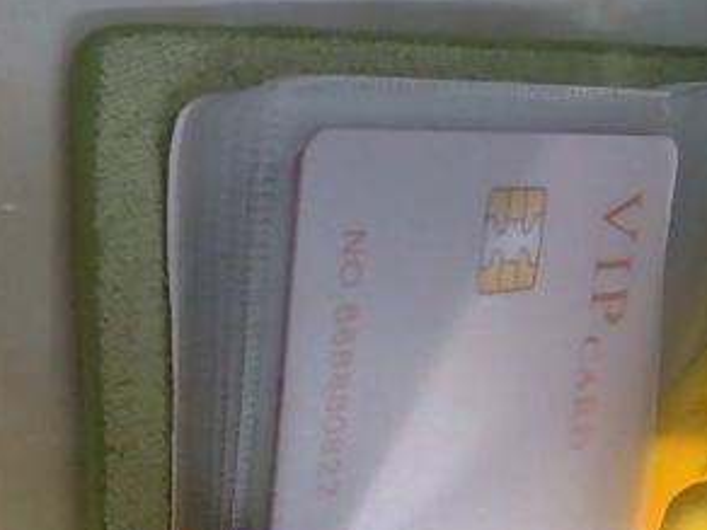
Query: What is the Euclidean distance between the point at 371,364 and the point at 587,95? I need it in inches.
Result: roughly 1.6 in
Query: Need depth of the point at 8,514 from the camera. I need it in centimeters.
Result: 8.1 cm.
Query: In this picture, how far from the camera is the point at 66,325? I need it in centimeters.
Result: It's roughly 8.2 cm from the lens.
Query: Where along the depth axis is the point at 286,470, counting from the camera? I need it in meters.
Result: Roughly 0.090 m from the viewpoint.
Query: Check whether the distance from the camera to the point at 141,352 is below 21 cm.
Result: Yep
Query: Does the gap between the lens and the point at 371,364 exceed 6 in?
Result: Nope
